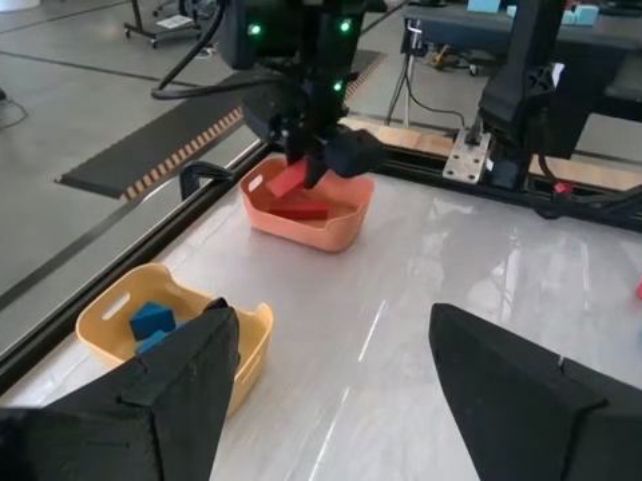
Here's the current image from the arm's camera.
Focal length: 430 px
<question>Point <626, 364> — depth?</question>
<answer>Estimated at 41.5 centimetres.</answer>
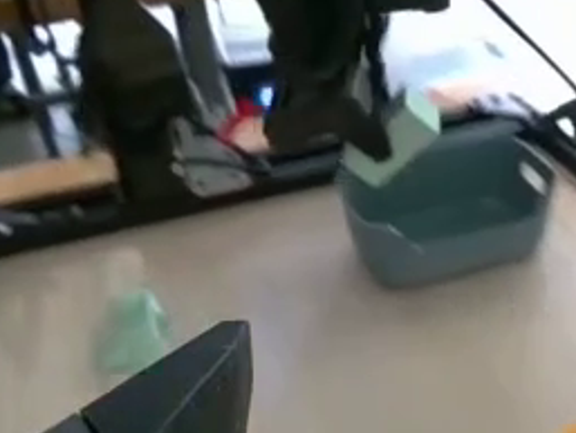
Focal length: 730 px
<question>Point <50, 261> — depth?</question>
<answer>Estimated at 63.3 centimetres.</answer>
